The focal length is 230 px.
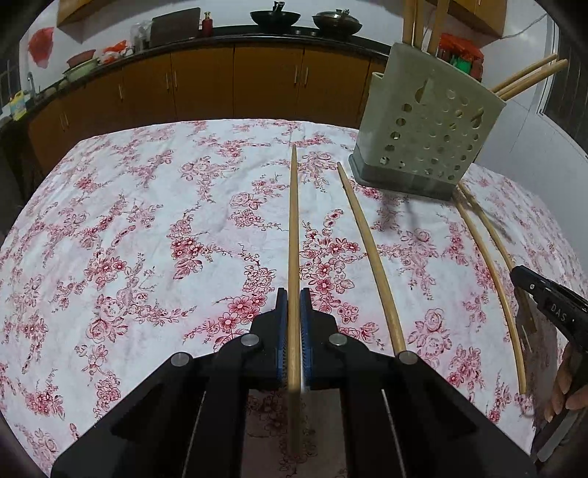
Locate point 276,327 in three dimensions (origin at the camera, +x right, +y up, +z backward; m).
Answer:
(-0.007, -0.036, -0.087)

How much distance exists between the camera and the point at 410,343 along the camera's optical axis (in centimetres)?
11.8

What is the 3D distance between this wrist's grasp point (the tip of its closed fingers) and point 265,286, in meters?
0.02

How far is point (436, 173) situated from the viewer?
0.20 meters

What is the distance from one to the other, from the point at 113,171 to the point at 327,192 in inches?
9.66

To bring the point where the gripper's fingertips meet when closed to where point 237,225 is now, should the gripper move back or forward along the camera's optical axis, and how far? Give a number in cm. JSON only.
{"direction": "forward", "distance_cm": 3.4}

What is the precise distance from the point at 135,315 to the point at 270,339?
0.309 feet

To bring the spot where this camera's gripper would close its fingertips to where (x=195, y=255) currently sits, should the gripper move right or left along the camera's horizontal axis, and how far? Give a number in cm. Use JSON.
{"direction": "left", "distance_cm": 6.6}

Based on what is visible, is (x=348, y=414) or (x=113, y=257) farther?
(x=113, y=257)

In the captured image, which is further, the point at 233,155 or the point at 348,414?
the point at 233,155

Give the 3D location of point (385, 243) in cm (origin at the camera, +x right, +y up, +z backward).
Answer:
(7.3, -0.3, -16.9)

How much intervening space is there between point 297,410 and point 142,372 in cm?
8.7

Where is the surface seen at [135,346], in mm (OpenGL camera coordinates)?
(-92, -63, -97)

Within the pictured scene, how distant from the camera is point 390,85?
0.14 m

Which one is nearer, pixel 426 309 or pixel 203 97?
pixel 426 309

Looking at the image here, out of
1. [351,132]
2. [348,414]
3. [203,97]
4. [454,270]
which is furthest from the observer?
[203,97]

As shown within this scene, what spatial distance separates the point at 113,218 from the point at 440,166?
0.32 m

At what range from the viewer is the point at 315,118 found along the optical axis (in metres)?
1.25

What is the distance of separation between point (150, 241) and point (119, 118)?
1634mm

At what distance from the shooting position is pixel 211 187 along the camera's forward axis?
0.618ft

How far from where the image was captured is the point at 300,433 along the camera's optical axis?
3.27 inches

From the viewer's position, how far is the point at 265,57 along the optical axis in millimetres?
927

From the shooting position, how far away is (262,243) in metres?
0.16

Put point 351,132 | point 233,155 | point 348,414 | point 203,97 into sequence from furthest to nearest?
1. point 203,97
2. point 351,132
3. point 233,155
4. point 348,414

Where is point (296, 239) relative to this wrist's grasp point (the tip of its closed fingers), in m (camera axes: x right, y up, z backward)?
(0.003, 0.034, -0.029)

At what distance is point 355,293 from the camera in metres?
0.14

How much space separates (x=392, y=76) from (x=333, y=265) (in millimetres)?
154
